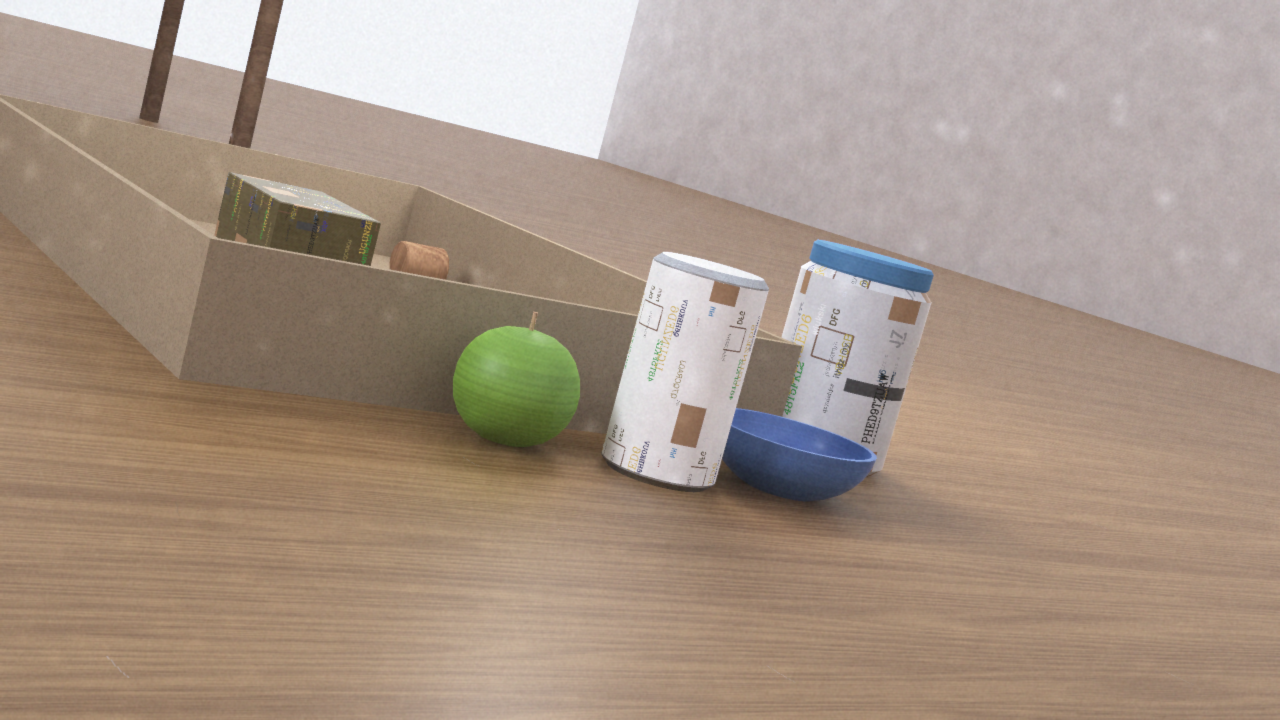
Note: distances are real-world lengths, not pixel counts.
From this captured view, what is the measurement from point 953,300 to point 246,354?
8.565 feet

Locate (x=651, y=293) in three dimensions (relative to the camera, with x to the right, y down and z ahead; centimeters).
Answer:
(0.6, -3.6, 86.4)

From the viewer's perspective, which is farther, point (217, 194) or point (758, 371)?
point (217, 194)

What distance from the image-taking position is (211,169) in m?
1.402

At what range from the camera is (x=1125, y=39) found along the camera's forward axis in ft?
14.386

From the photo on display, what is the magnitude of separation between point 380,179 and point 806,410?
611mm

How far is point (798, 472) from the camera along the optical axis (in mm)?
895

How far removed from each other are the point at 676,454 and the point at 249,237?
0.452 meters

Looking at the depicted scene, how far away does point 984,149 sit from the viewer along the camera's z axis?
4.749 meters

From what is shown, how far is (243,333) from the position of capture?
32.66 inches

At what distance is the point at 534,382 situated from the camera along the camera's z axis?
0.835 metres

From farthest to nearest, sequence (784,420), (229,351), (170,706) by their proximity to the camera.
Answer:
(784,420) → (229,351) → (170,706)

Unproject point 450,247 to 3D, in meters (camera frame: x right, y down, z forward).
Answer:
(-0.172, -0.102, 1.441)

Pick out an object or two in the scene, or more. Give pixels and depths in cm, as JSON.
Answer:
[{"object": "jar", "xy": [855, 342], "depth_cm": 102.1}, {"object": "cylinder", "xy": [420, 260], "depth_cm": 134.6}]

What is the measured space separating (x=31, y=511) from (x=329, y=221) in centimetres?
59.3

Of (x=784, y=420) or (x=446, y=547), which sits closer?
(x=446, y=547)

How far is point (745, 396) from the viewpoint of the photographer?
3.349ft

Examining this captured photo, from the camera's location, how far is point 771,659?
0.620m
